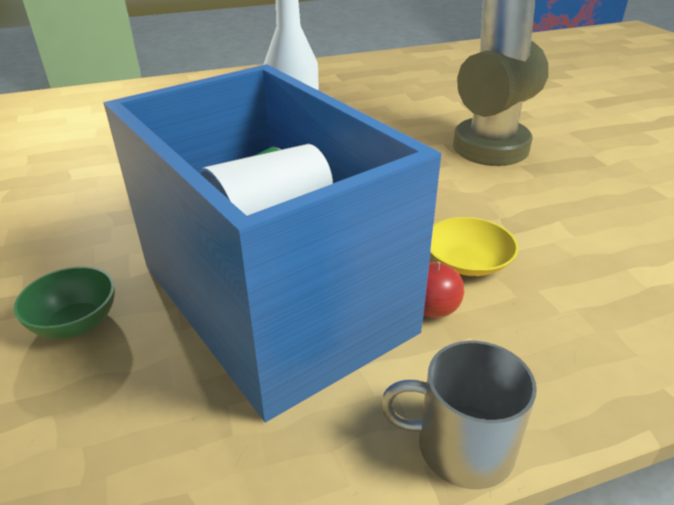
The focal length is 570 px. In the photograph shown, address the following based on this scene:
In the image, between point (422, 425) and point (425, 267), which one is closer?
point (422, 425)

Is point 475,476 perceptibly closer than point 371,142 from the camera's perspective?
Yes

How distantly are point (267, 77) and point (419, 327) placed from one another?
34.3 centimetres

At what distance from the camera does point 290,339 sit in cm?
49.6

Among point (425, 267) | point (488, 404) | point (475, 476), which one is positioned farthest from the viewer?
point (425, 267)

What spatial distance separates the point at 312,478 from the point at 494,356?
0.622ft

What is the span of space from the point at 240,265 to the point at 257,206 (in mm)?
90

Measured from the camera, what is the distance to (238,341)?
1.665 feet

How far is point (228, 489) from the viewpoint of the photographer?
48.0 centimetres

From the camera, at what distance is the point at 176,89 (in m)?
0.625

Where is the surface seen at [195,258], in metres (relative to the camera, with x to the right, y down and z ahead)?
(-0.132, 0.006, 0.525)

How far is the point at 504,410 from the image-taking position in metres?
0.515

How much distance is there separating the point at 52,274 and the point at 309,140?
335 mm

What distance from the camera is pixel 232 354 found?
54.1 centimetres

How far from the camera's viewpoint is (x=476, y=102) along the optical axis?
35.60 inches

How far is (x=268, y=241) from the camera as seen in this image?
424 mm

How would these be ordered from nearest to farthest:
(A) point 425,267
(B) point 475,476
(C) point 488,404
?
(B) point 475,476, (C) point 488,404, (A) point 425,267

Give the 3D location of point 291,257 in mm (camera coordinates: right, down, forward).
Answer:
(-36, 4, 447)

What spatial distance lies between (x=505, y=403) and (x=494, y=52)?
56.8 centimetres

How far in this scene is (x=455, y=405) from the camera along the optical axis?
541 millimetres

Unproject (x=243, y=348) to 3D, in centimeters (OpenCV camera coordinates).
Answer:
(-8.2, 8.4, 50.0)

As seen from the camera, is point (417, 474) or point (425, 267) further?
point (425, 267)

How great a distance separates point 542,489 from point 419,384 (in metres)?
0.140
